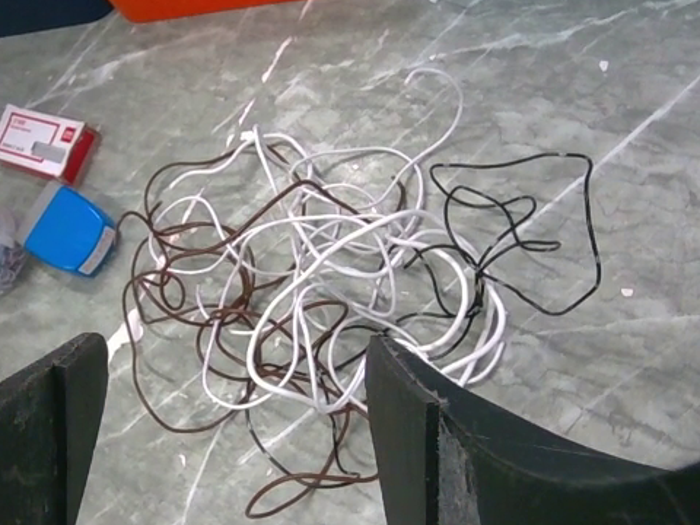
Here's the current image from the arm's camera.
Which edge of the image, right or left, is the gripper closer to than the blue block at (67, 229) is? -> right
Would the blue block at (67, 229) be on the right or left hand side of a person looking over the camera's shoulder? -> left
